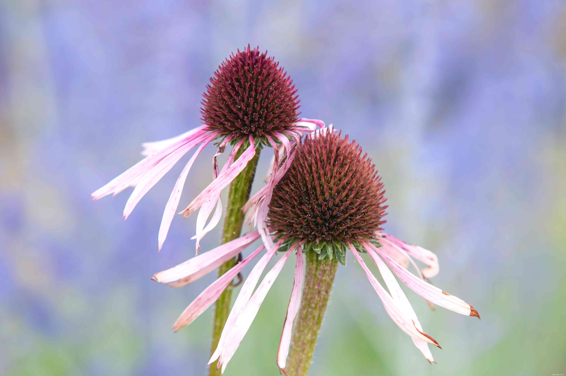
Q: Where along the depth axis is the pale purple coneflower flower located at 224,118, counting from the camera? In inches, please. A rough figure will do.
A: about 5 in
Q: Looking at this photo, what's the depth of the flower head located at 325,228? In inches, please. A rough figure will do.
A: about 5 in
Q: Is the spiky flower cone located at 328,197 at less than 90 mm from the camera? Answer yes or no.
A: no
